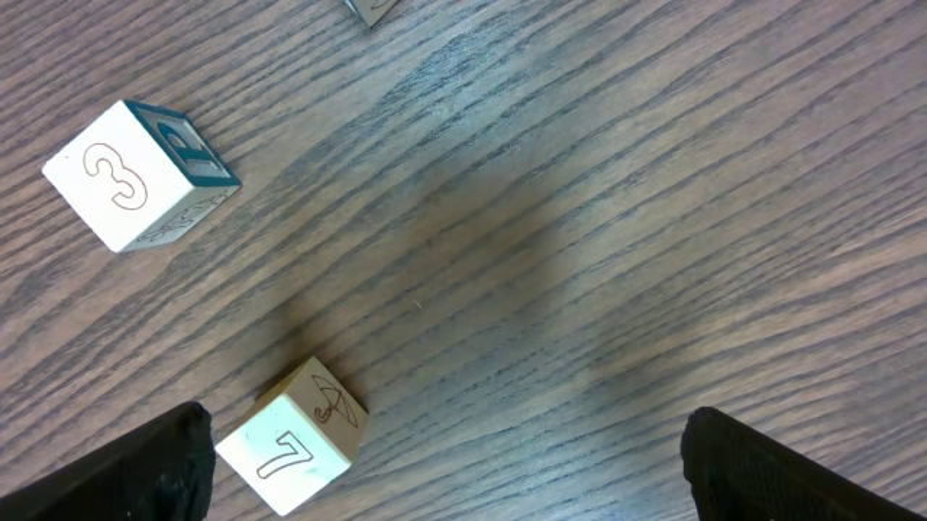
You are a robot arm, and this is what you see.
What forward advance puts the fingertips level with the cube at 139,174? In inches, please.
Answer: Around 2 inches
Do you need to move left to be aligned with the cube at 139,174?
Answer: Yep
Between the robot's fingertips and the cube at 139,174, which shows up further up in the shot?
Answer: The cube at 139,174
